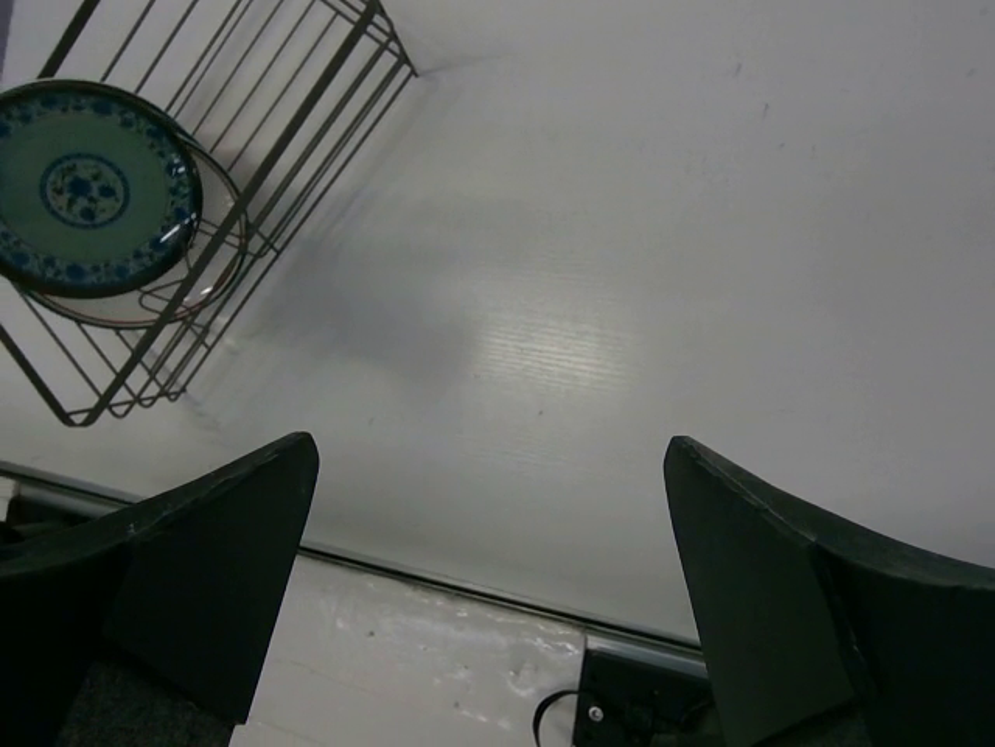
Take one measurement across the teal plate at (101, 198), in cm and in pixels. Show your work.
Actual span ≈ 15.3 cm
Edge pixels: (101, 84), (101, 296)
Apparent span = 296 - 84 = 212 px
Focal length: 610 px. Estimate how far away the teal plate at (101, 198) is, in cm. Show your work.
Distance from the camera = focal length * actual span / apparent span = 610 * 15.3 / 212 = 44.0 cm
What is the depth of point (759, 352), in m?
0.405
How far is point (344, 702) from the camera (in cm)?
49.0
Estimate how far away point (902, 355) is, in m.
0.377
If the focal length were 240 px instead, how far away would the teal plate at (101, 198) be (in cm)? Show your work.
Distance from the camera = focal length * actual span / apparent span = 240 * 15.3 / 212 = 17.3 cm
